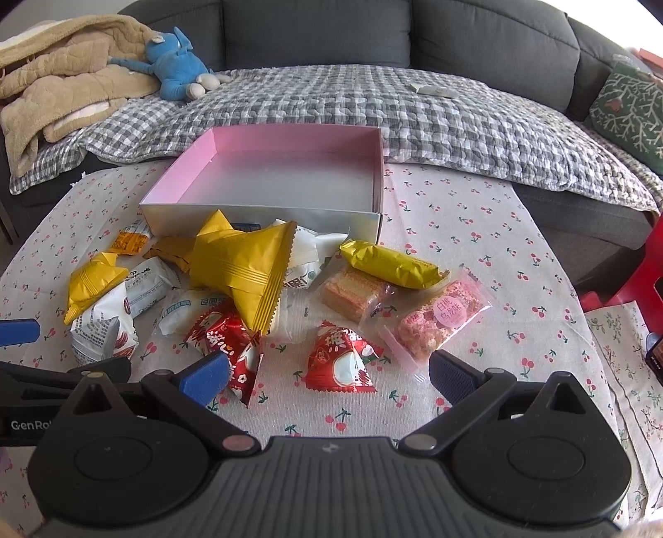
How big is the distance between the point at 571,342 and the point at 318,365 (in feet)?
0.769

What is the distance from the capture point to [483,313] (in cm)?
24.1

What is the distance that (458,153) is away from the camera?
392mm

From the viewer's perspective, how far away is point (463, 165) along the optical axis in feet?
1.292

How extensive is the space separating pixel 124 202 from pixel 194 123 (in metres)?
0.184

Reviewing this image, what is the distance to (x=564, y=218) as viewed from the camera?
436mm

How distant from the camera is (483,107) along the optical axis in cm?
43.7

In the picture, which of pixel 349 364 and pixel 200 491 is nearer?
pixel 200 491

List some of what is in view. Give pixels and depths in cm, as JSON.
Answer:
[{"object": "smaller red packet", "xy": [341, 364], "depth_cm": 17.6}, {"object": "wafer pack", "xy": [352, 289], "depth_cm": 23.4}, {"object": "pink crispy-rice bar", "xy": [439, 318], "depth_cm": 20.9}, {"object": "gold-wrapped roll", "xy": [389, 265], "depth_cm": 22.6}]

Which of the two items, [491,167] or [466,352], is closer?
[466,352]

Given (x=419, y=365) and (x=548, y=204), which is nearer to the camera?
(x=419, y=365)

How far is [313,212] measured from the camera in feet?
0.854

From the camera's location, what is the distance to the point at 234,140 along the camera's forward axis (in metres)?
0.412

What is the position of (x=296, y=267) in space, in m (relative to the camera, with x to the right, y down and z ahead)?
(-0.023, -0.010, 0.224)

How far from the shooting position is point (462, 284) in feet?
0.763

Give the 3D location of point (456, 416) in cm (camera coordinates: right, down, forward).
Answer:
(3.1, 3.2, 6.4)

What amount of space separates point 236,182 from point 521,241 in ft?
1.180

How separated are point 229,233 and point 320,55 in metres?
0.785
